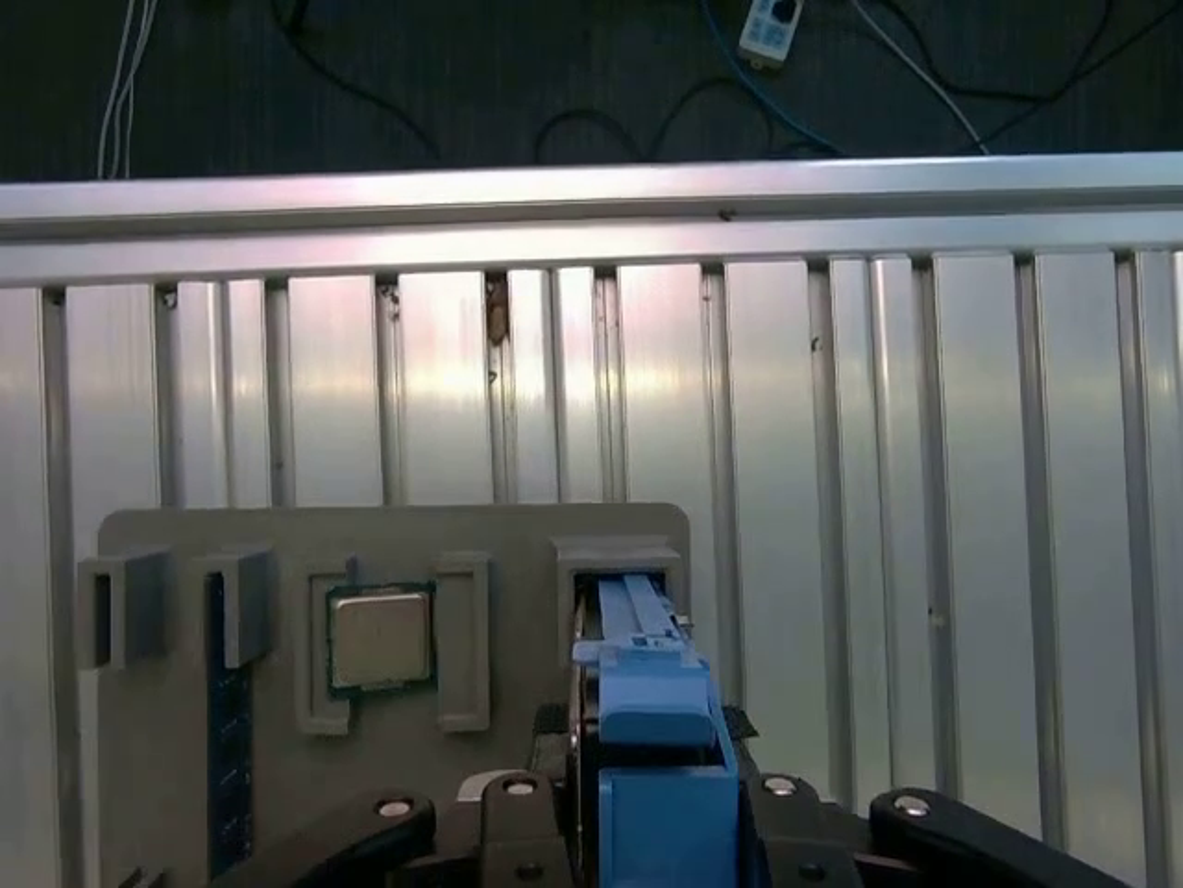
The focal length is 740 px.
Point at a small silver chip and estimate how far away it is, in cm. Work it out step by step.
Location: (379, 633)
Endpoints: (329, 641), (429, 641)
Size in pixels = 429 - 329 = 100 px
Physical size ~ 3.3 cm
Depth = focal length * physical size / size in pixels = 740 * 3.3 / 100 = 24.4 cm
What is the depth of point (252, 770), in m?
0.26
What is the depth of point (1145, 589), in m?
0.28
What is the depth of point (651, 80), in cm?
113.2
